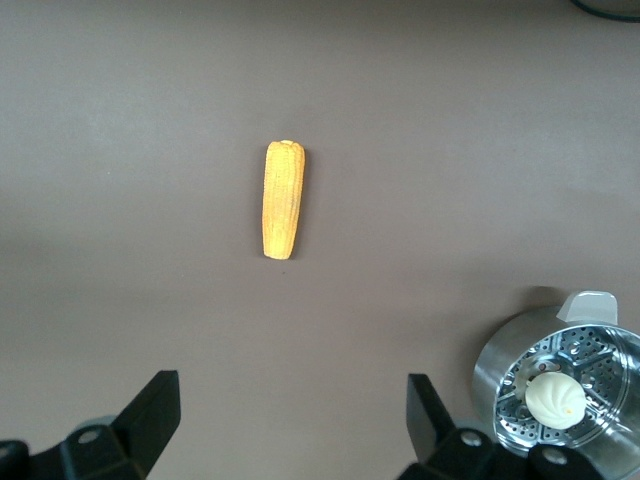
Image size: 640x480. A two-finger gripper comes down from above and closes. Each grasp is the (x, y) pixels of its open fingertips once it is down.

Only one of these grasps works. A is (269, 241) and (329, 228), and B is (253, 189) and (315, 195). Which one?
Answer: B

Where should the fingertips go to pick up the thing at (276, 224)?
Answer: [[258, 198], [308, 202]]

